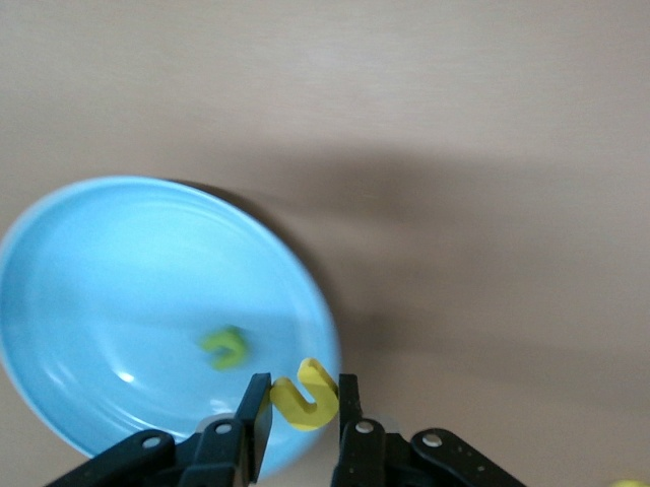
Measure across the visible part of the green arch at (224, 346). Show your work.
True size ≈ 2.3 cm
Endpoints: (216, 331), (235, 366)
Size in pixels = sqrt((235 - 216)^2 + (366 - 331)^2) = 40 px
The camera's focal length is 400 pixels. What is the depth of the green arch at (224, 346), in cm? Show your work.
Depth = focal length * true size / size in pixels = 400 * 2.3 / 40 = 23.0 cm
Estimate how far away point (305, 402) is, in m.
0.153
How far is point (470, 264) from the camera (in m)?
0.214
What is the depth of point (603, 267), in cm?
20.7
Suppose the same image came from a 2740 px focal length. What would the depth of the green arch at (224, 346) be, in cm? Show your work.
Depth = focal length * true size / size in pixels = 2740 * 2.3 / 40 = 157.5 cm
